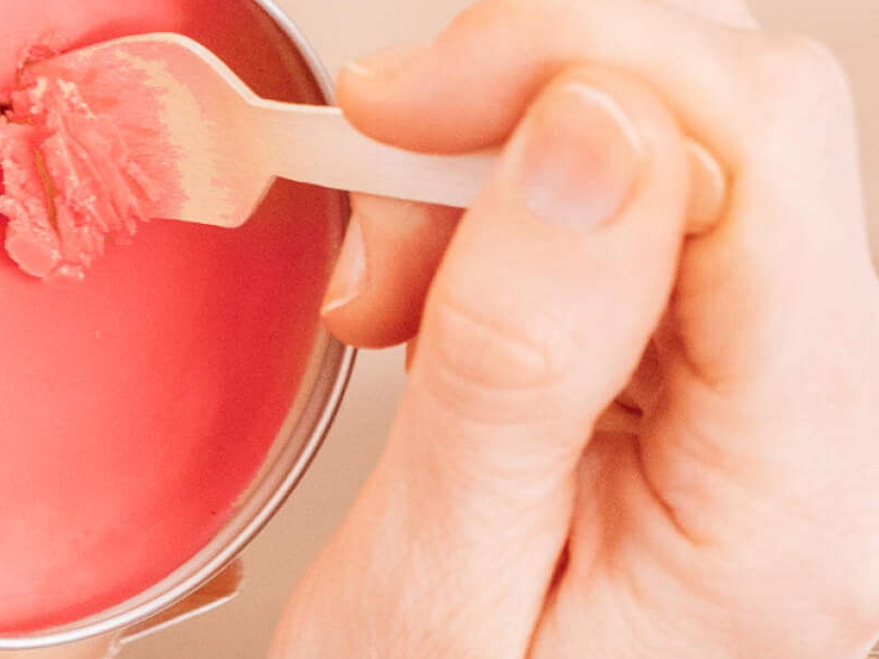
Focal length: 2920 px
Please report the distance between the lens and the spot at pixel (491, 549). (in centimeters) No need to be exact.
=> 29
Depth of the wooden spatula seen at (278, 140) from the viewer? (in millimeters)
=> 305
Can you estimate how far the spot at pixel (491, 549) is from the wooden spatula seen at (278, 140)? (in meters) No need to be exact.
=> 0.05
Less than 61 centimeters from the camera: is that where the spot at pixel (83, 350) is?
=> Yes.
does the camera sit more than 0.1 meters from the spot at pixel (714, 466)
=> Yes.
